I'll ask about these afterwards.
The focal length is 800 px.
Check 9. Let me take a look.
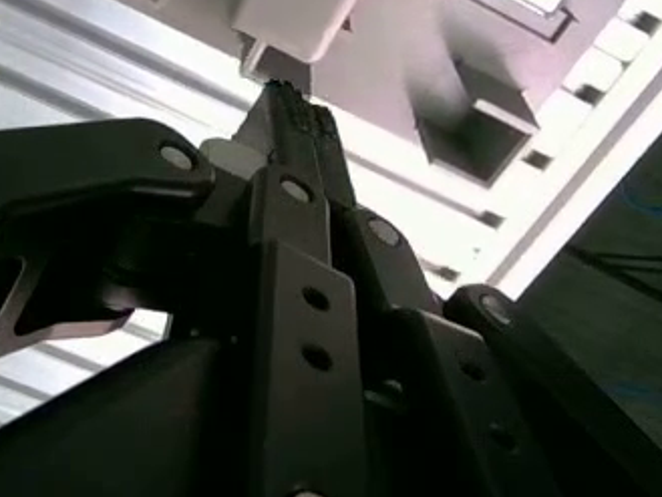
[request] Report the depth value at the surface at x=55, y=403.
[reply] 7.3 centimeters
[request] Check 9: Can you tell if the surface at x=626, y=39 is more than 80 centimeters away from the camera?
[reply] Nope
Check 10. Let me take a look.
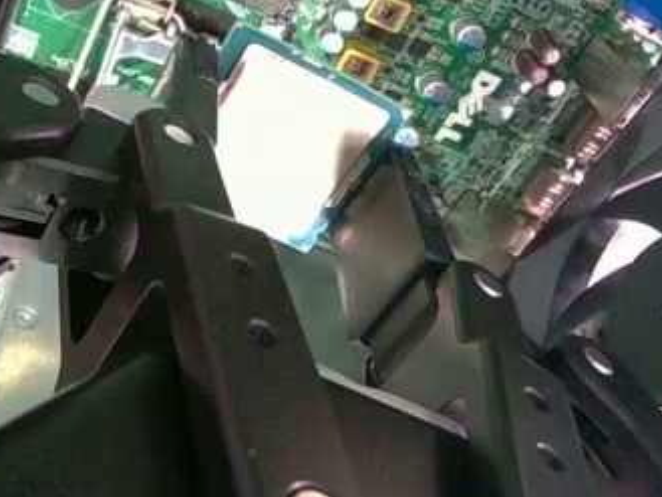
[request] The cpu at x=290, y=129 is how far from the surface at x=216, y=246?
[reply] 6.5 centimeters
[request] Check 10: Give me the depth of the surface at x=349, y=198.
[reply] 16.0 centimeters
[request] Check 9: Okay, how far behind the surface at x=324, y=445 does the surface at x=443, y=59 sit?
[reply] 29.2 centimeters
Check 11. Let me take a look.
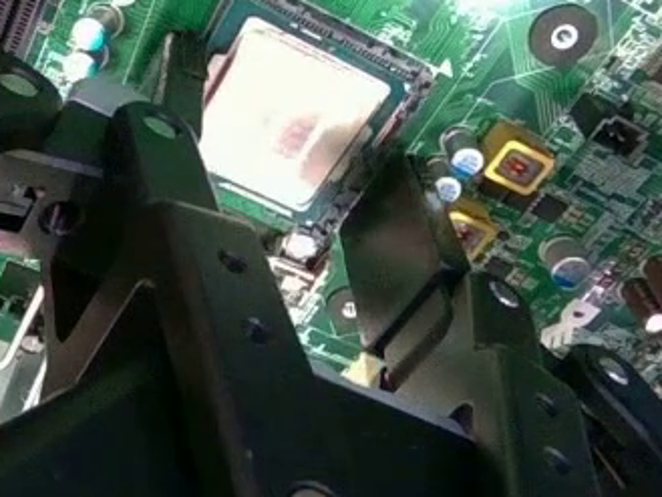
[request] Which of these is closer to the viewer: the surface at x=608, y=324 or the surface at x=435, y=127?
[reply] The surface at x=435, y=127
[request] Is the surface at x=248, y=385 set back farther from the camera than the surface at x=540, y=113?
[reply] Nope
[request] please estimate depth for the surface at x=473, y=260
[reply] 17.1 centimeters
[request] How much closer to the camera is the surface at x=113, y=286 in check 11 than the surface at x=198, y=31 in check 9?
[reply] 26.1 centimeters
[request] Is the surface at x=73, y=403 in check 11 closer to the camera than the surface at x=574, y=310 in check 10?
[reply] Yep
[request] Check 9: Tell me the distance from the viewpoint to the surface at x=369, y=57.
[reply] 36.4 centimeters
